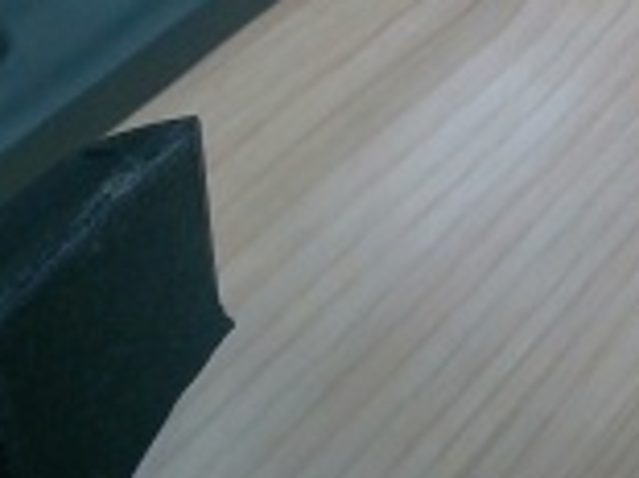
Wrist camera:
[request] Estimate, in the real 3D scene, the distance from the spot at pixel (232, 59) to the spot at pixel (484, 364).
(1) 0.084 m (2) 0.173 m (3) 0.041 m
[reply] (1)
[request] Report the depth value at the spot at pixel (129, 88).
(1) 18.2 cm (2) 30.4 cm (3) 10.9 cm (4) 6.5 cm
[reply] (1)
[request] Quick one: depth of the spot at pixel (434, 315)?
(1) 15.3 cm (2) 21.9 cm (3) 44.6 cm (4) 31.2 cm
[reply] (1)
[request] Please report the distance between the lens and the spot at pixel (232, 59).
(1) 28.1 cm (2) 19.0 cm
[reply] (2)
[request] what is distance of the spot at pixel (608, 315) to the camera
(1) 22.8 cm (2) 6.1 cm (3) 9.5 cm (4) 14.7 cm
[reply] (4)
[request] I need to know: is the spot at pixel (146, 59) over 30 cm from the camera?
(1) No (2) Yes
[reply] (1)
